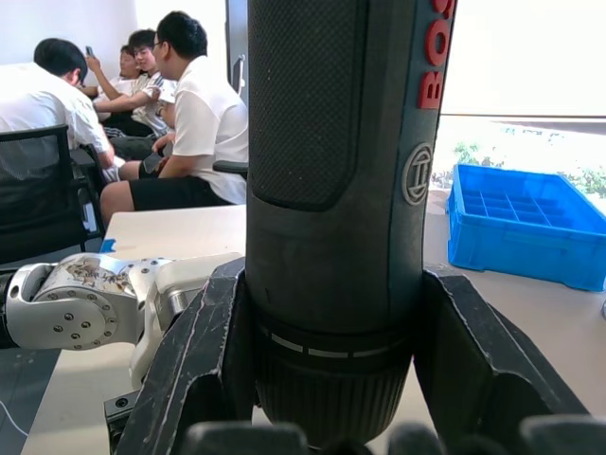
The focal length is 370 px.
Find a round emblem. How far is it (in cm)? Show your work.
Location: (418, 168)
Edges: (412, 205), (420, 144)
Apparent span = √((420 - 412)² + (205 - 144)²) = 62 px
True span ≈ 1.1 cm
Distance from the camera = focal length · true span / apparent span = 370 · 1.1 / 62 = 6.6 cm
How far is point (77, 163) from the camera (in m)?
1.307
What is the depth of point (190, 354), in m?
0.060
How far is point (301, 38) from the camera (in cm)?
5.8
